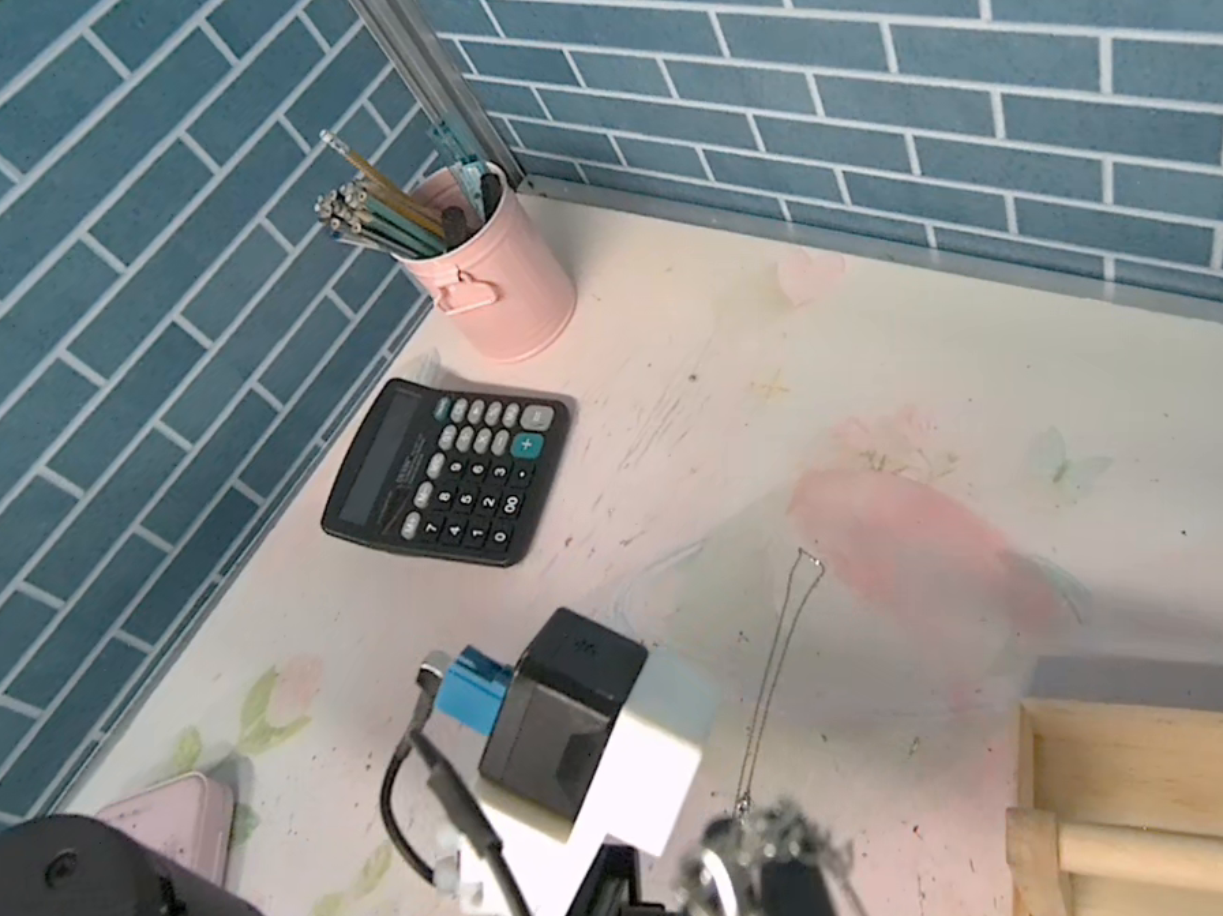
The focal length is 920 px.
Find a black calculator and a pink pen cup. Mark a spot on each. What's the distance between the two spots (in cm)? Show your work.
Black calculator: pixel (443, 479), depth ≈ 64.2 cm
Pink pen cup: pixel (498, 285), depth ≈ 66.0 cm
Difference across the image ≈ 13.1 cm
Depth difference = 66.0 - 64.2 = 1.8 cm
Distance = sqrt(difference across the image^2 + depth difference^2) = sqrt(13.1^2 + 1.8^2) = 13.2 cm
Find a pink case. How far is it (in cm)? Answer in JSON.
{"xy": [180, 814], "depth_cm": 54.8}
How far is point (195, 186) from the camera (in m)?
0.66
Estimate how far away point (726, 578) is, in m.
0.56
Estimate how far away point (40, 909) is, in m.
0.18
